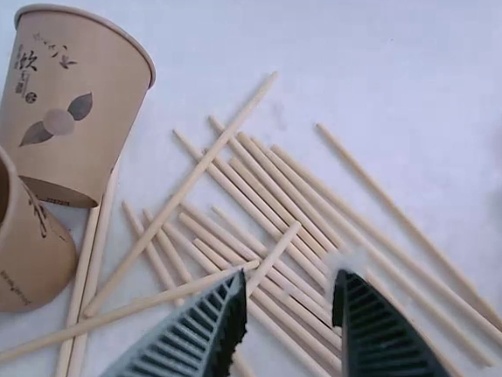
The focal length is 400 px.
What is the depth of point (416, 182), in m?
0.23
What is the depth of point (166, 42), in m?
0.24
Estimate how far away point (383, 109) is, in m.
0.24
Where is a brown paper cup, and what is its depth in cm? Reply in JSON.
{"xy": [80, 76], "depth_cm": 16.0}
